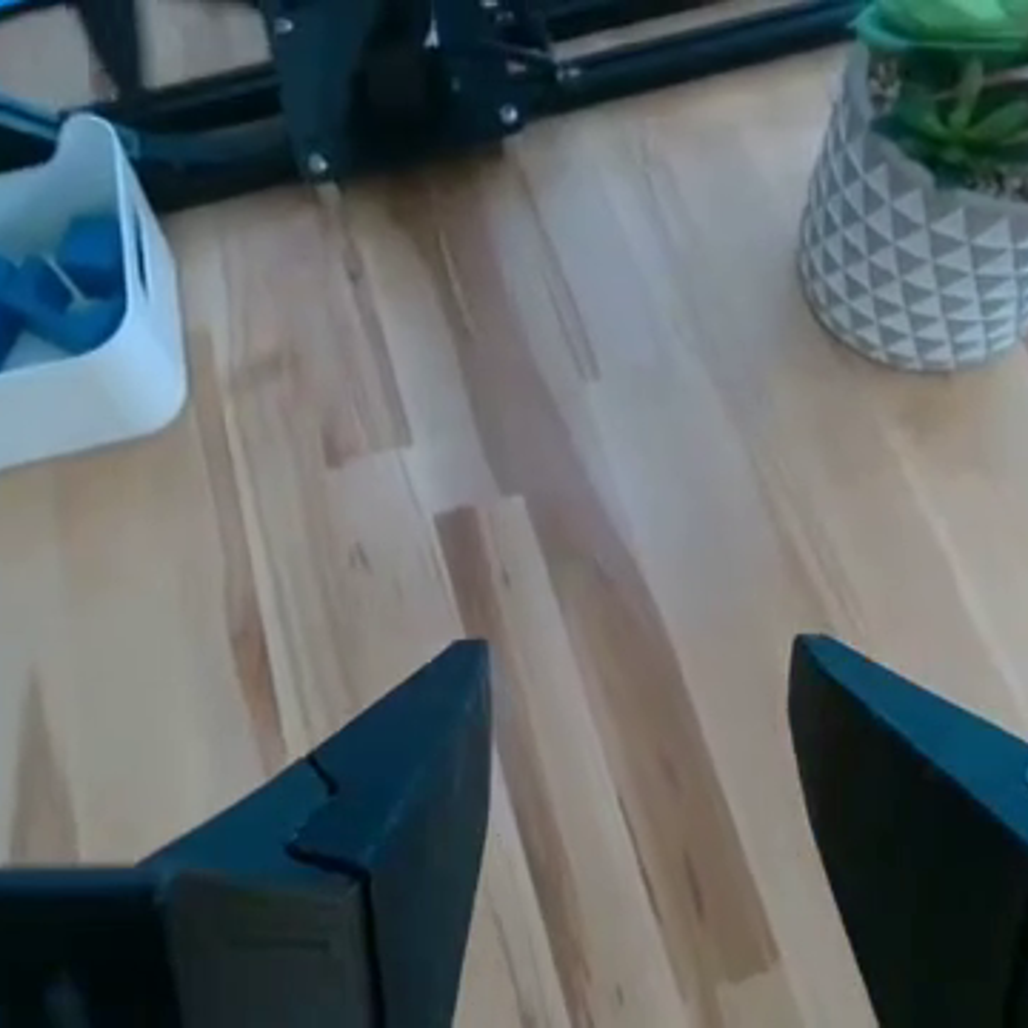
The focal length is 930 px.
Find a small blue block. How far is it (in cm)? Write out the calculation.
Position in the image: (92, 258)
Opposite edges: (85, 215), (92, 295)
Size in the image = √((92 − 85)² + (295 − 215)²) = 80 px
Real size ≈ 4.1 cm
Distance from the camera = focal length × real size / size in the image = 930 × 4.1 / 80 = 47.7 cm
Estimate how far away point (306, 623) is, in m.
0.425
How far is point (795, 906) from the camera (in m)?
0.376
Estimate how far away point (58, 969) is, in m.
0.036
